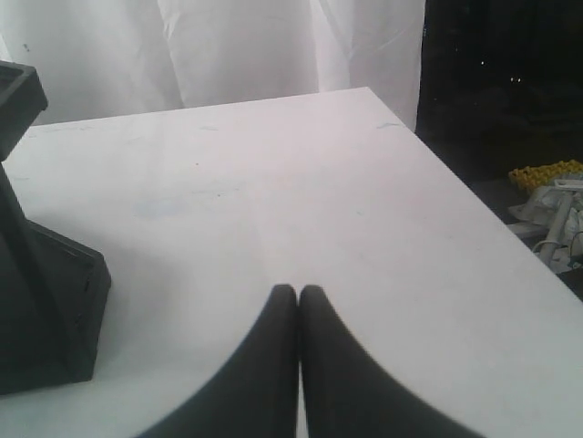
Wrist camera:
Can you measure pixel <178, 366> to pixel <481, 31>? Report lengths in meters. 1.666 meters
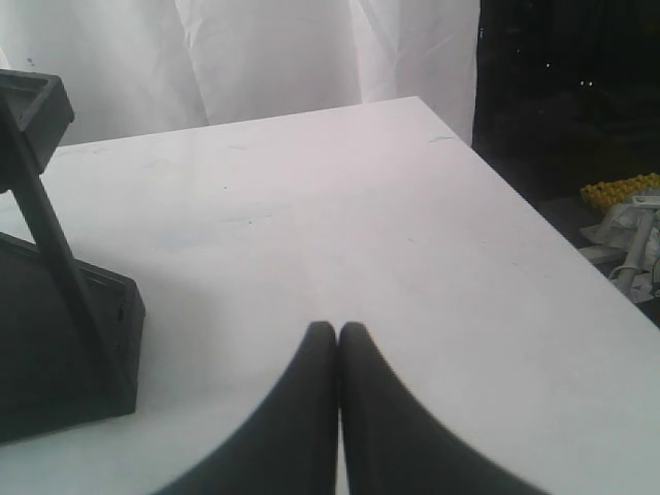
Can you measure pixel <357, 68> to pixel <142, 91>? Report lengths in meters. 0.324 meters
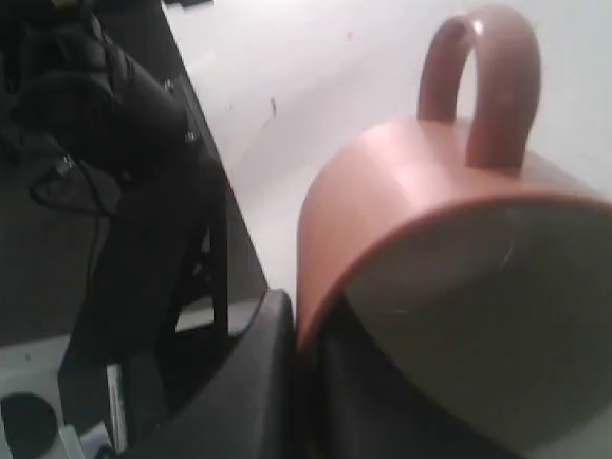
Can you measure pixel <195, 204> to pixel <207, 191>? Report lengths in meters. 0.016 meters
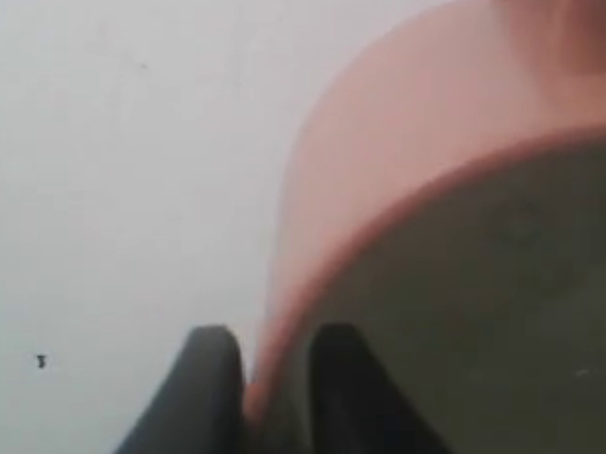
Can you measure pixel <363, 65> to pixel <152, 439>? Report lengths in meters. 0.105 meters
